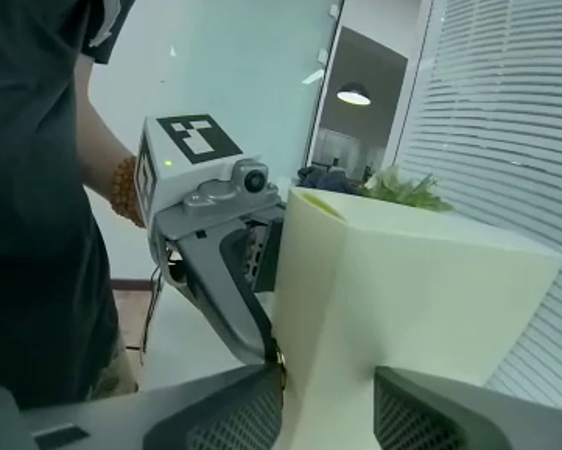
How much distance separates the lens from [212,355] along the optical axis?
0.361 meters

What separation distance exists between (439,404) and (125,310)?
6.039 feet

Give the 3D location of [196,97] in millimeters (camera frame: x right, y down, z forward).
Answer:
(-498, -731, 1302)

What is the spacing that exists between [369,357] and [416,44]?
0.887 meters

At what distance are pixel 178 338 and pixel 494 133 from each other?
2.501 ft

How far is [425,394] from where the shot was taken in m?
0.061

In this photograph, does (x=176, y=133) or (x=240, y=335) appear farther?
(x=176, y=133)

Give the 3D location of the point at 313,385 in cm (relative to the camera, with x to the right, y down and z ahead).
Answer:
(1.3, 7.4, 9.4)

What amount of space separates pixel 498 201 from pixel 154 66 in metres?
1.666

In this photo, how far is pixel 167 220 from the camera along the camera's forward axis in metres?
0.153

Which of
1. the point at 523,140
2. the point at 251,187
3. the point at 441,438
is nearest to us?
the point at 441,438

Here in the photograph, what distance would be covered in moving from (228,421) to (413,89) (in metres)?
0.834

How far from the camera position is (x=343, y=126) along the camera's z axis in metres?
2.012

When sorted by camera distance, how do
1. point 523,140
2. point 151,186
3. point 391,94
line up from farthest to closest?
1. point 391,94
2. point 523,140
3. point 151,186

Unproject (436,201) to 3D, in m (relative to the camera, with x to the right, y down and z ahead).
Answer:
(0.281, -0.050, 0.372)

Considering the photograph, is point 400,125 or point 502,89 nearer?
point 502,89

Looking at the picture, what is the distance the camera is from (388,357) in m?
0.092

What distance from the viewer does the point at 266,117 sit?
4.630 ft

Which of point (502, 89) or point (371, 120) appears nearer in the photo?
point (502, 89)

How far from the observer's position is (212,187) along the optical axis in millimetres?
170

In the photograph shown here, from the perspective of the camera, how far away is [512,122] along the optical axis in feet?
1.084

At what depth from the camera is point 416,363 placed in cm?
9.3

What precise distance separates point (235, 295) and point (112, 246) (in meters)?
1.777
